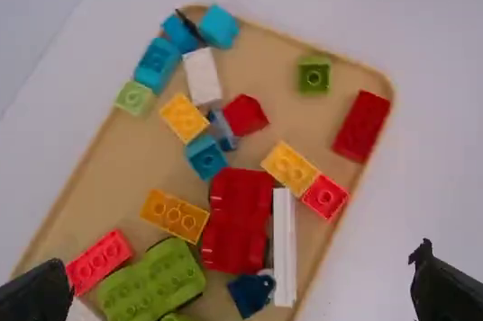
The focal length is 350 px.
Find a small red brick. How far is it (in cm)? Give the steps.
Location: (324, 196)
Edges: (310, 186), (341, 209)
Apparent size = √((341 − 310)² + (209 − 186)²) = 39 px
Actual size ≈ 3.4 cm
Distance from the camera = focal length × actual size / apparent size = 350 × 3.4 / 39 = 30.5 cm
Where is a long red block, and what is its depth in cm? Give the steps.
Location: (361, 124)
Edges: (347, 157), (376, 96)
Apparent size = √((376 − 347)² + (157 − 96)²) = 68 px
Actual size ≈ 6.6 cm
Distance from the camera = focal length × actual size / apparent size = 350 × 6.6 / 68 = 34.0 cm
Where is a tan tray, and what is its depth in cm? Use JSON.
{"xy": [145, 168], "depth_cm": 37.5}
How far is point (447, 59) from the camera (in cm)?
36.2
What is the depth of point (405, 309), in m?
0.307
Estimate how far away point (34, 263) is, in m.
0.365
